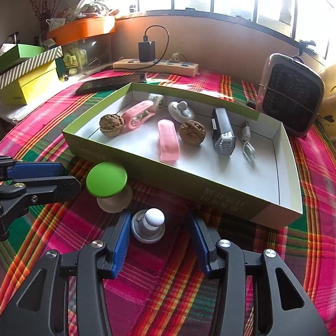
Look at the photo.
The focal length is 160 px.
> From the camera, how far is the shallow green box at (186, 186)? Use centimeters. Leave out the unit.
12.1
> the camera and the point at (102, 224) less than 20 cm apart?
Yes.
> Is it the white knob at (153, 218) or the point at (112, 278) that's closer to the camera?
point at (112, 278)
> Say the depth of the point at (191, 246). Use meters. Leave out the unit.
0.111
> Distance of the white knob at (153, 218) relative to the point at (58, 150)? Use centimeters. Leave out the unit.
16.4
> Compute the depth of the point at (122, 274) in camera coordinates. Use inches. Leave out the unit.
3.7
